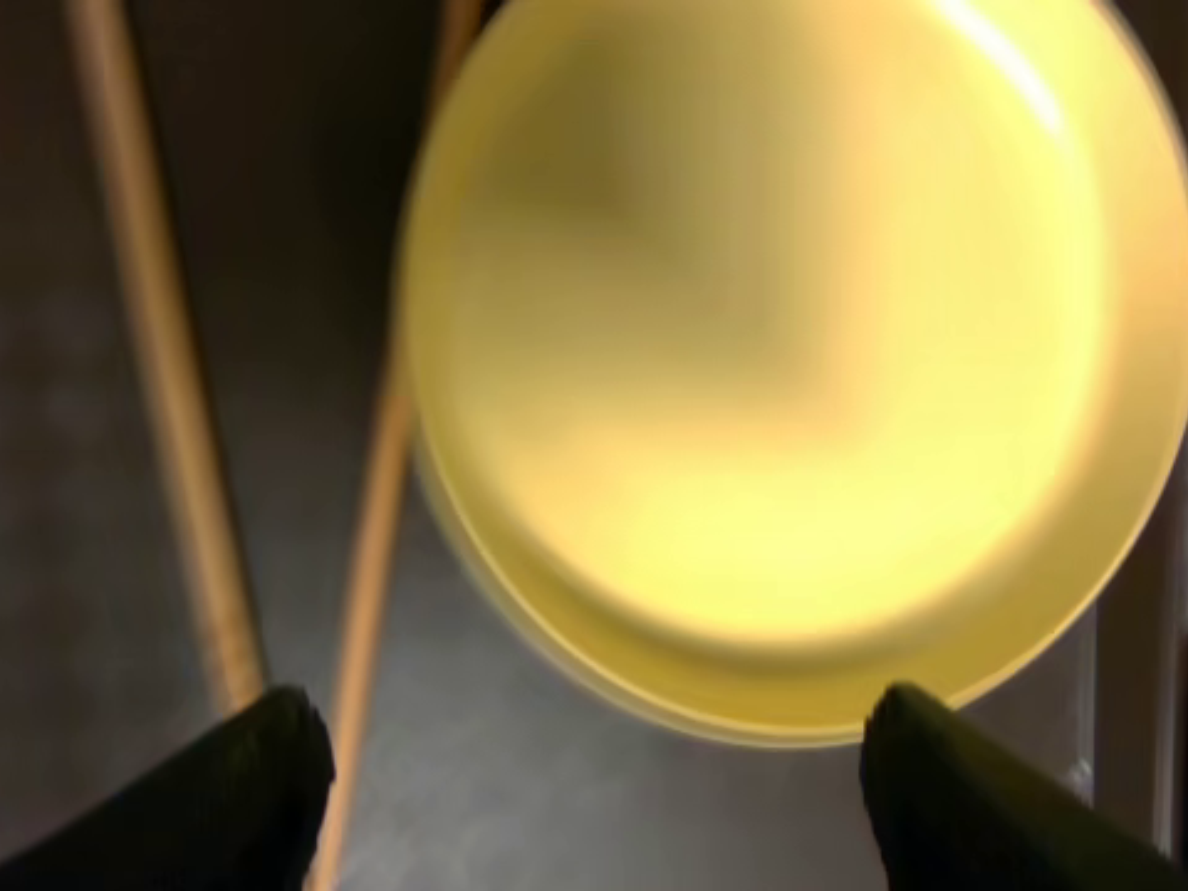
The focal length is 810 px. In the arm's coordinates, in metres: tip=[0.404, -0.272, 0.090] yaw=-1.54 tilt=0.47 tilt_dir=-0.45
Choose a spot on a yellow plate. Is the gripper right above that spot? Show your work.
Yellow plate: at (803, 271)
Going straight down, the gripper lands at: (496, 589)
Error right in the image: about 0.073 m
Error up in the image: about 0.073 m
Image right, in the arm's axes = (cos(yaw), sin(yaw)) = (cos(-1.54), sin(-1.54)) = (0.031, -1.000)
Image up, in the arm's axes = (-sin(yaw), cos(yaw)) = (1.000, 0.031)
Move = error right * image right + error up * image up = 0.073 * (0.031, -1.000) + 0.073 * (1.000, 0.031) = (0.075, -0.071) m
New position = tip + move = (0.404, -0.272) + (0.075, -0.071) = (0.479, -0.343) m
Length of the move = sqrt(0.075^2 + (-0.071)^2) = 0.103 m
Lined up (within 0.02 m)? 0.103 >= 0.02, so no
